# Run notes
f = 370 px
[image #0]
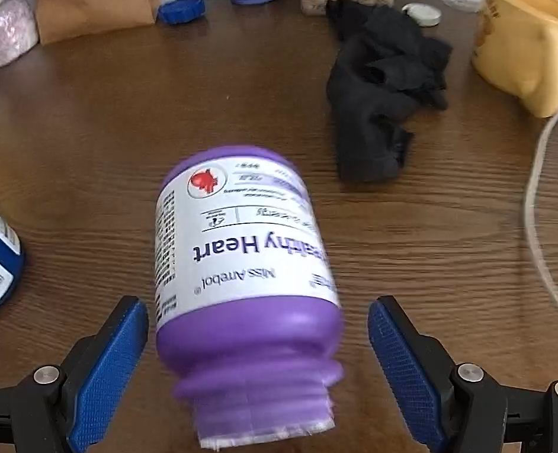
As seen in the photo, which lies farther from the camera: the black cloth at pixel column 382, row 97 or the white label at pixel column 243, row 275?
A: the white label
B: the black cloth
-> B
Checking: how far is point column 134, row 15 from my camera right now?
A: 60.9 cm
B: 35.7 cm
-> B
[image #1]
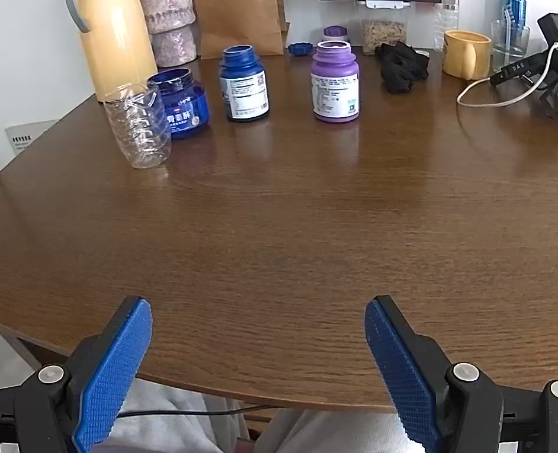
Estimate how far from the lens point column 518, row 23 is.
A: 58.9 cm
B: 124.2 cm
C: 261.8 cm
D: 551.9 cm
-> A
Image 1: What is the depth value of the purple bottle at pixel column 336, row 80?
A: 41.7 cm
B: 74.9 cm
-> A
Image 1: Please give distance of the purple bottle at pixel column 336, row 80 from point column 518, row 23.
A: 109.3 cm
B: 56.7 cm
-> B
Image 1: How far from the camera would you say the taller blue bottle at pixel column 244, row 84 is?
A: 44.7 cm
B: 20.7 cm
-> A
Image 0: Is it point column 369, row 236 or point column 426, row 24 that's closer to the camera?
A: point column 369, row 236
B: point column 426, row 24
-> A
